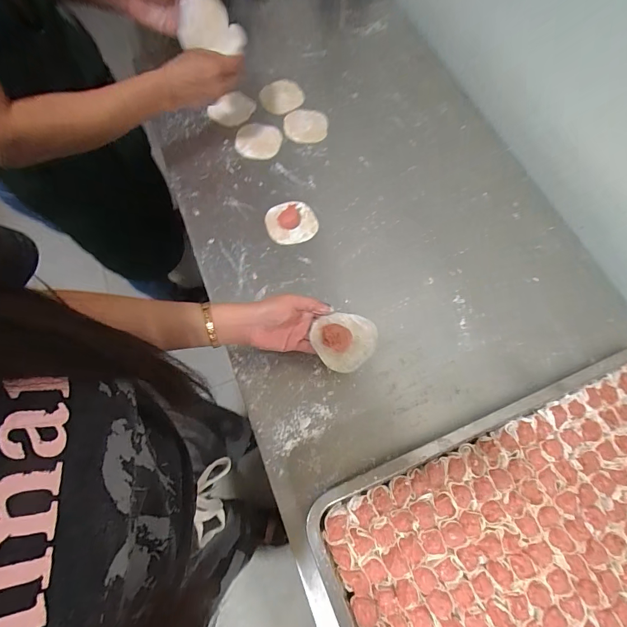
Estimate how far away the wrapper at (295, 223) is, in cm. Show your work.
Edges: (264, 223), (319, 223)
Real span: about 9.2 cm
Apparent span = 319 - 264 = 55 px
Focal length: about 360 px
Distance = focal length * real span / apparent span = 360 * 9.2 / 55 = 60.2 cm
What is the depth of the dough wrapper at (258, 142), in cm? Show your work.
Edges: (234, 141), (282, 141)
Real span: about 8.8 cm
Apparent span = 282 - 234 = 48 px
Distance = focal length * real span / apparent span = 360 * 8.8 / 48 = 66.0 cm
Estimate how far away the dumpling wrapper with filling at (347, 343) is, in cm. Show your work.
Edges: (308, 338), (378, 338)
Real span: about 8.8 cm
Apparent span = 378 - 308 = 70 px
Distance = focal length * real span / apparent span = 360 * 8.8 / 70 = 45.3 cm
